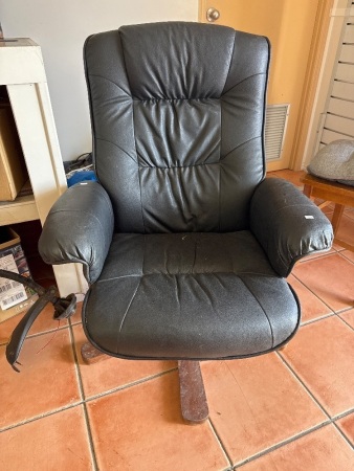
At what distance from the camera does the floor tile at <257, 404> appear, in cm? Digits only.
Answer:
118.0
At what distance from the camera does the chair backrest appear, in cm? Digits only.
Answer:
127.6
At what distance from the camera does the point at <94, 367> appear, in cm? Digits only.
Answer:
127.9
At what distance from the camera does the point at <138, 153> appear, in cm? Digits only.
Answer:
127.2
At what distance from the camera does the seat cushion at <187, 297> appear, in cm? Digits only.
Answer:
101.6
